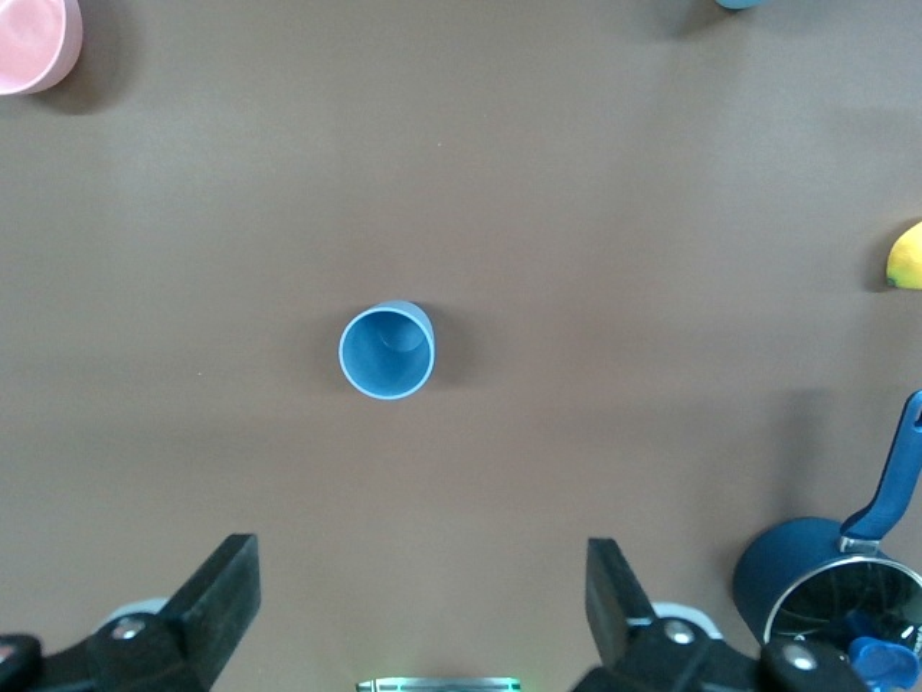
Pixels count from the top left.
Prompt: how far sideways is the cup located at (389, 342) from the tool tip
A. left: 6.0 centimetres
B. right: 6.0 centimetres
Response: A. left: 6.0 centimetres

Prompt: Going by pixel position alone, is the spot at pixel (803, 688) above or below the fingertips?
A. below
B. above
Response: A. below

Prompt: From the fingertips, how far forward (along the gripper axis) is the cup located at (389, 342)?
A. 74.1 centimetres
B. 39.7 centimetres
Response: B. 39.7 centimetres

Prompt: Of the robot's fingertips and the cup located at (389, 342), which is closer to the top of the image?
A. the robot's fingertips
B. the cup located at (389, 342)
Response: B. the cup located at (389, 342)

